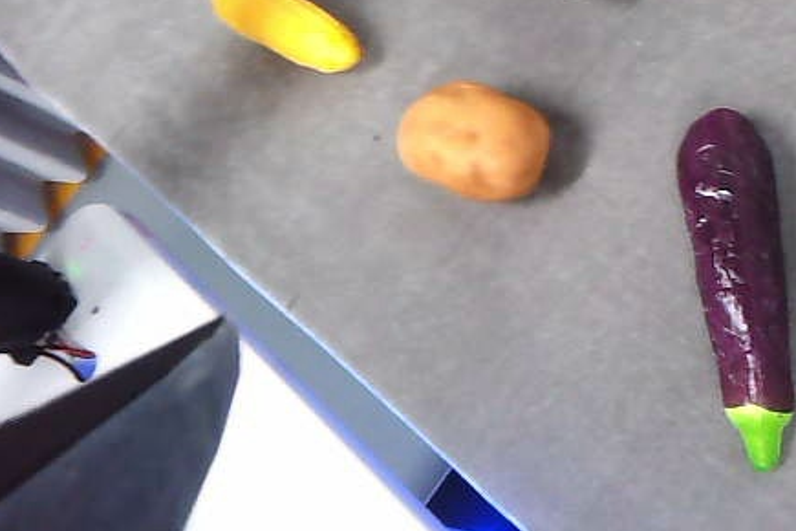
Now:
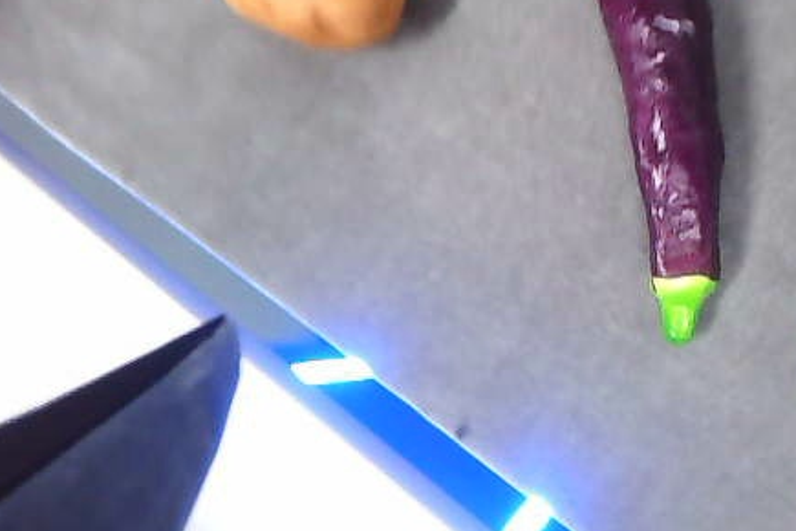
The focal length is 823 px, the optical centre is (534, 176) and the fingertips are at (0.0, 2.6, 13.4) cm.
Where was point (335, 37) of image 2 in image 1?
[488, 188]
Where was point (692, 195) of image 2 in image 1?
[774, 332]
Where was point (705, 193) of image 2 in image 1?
[780, 332]
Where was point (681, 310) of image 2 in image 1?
[763, 440]
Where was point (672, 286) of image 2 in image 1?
[745, 413]
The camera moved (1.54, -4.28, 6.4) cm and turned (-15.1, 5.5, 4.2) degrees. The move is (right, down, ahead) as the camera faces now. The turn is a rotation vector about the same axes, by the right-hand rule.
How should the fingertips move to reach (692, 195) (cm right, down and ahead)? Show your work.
In image 1: (774, 332)
Lens distortion: small
Corrected for the turn = (774, 332) rotated by (15.1, -5.5, -4.2) degrees = (690, 98)
Parallax in y = 98 − 195 = -97 px
Pixels from centre = 98 − 176 = -78 px
Depth = (focal length × move down − pixels from centre × move ahead) ÷ parallax = (823 × (-4.28) − (-78) × 6.4) ÷ (-97) = (-3522.44 − (-499.2)) ÷ (-97) = -3023.24 ÷ (-97) = 31.2 cm
Right of the camera = (x − centre x) × depth ÷ focal length = (692 − 534) × 31.2 ÷ 823 = 6.0 cm
Down from the camera = (y − centre y) × depth ÷ focal length = (195 − 176) × 31.2 ÷ 823 = 0.7 cm
From the fingertips = (right, down, depth) − fingertips = (6.0, 0.7, 31.2) − (0.0, 2.6, 13.4) = (6.0, -1.9, 17.8) cm
If I closed now, would that point be between the fingertips? no
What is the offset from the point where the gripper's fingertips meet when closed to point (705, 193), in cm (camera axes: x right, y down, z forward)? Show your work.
In image 1: (780, 332)
Lens distortion: small
Corrected for the turn = (780, 332) rotated by (15.1, -5.5, -4.2) degrees = (696, 97)
Parallax in y = 97 − 193 = -96 px
Pixels from centre = 97 − 176 = -79 px
Depth = (focal length × move down − pixels from centre × move ahead) ÷ parallax = (823 × (-4.28) − (-79) × 6.4) ÷ (-96) = (-3522.44 − (-505.6)) ÷ (-96) = -3016.84 ÷ (-96) = 31.4 cm
Right of the camera = (x − centre x) × depth ÷ focal length = (705 − 534) × 31.4 ÷ 823 = 6.5 cm
Down from the camera = (y − centre y) × depth ÷ focal length = (193 − 176) × 31.4 ÷ 823 = 0.6 cm
From the fingertips = (right, down, depth) − fingertips = (6.5, 0.6, 31.4) − (0.0, 2.6, 13.4) = (6.5, -2.0, 18.0) cm
If I closed now, would that point be between the fingertips? no
